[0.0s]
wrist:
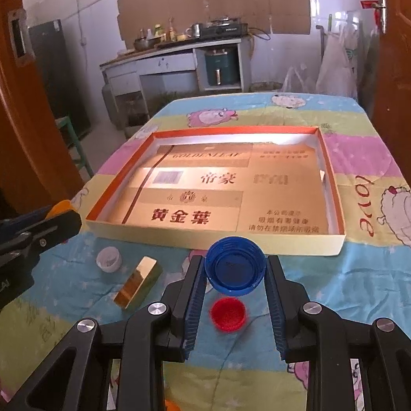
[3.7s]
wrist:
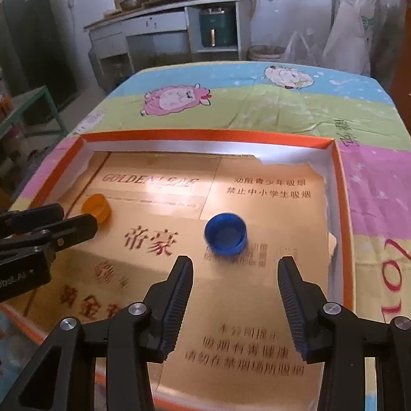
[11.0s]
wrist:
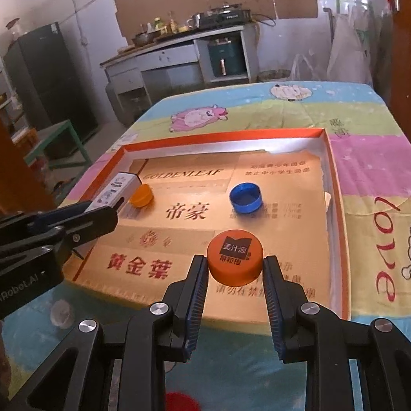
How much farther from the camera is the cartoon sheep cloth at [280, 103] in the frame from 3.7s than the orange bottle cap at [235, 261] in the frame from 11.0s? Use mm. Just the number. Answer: 204
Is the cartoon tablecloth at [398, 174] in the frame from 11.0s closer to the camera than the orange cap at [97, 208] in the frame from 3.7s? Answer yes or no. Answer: no
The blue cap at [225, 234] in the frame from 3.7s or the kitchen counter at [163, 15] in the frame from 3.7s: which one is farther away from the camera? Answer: kitchen counter
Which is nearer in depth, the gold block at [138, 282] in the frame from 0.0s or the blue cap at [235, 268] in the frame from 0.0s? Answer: blue cap
